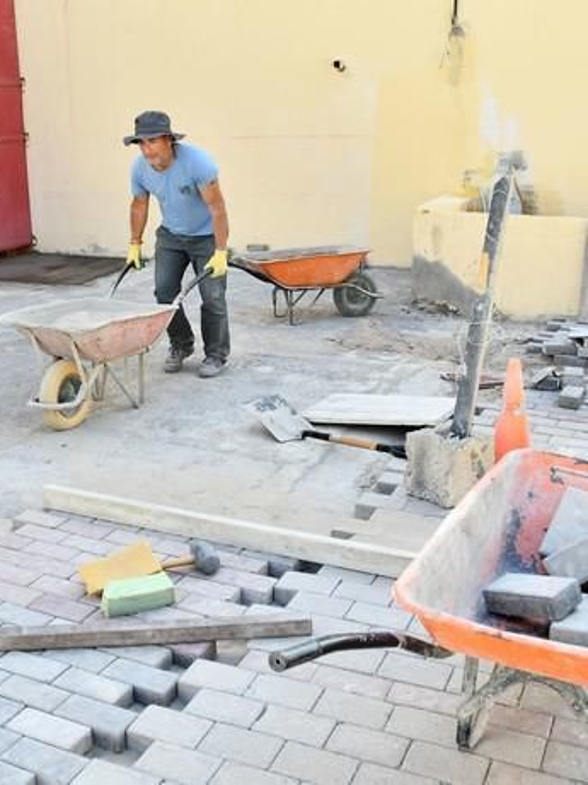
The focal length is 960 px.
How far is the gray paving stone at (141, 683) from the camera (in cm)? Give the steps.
Endpoints: (102, 672), (176, 693)
Physical size ~ 23.5 cm
Apparent size = sqrt((176 - 102)**2 + (693 - 672)**2) = 77 px
Distance = focal length * physical size / apparent size = 960 * 23.5 / 77 = 293.0 cm
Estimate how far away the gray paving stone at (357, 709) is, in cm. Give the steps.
Endpoints: (318, 700), (387, 717)
Physical size ~ 20.5 cm
Apparent size = sqrt((387 - 318)**2 + (717 - 700)**2) = 71 px
Distance = focal length * physical size / apparent size = 960 * 20.5 / 71 = 277.2 cm
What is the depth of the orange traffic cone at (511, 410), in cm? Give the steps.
Endpoints: (511, 357), (511, 452)
Physical size ~ 31.6 cm
Apparent size = 452 - 357 = 95 px
Distance = focal length * physical size / apparent size = 960 * 31.6 / 95 = 319.3 cm
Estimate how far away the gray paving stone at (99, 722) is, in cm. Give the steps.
Endpoints: (54, 709), (126, 735)
Physical size ~ 22.0 cm
Apparent size = sqrt((126 - 54)**2 + (735 - 709)**2) = 77 px
Distance = focal length * physical size / apparent size = 960 * 22.0 / 77 = 274.3 cm
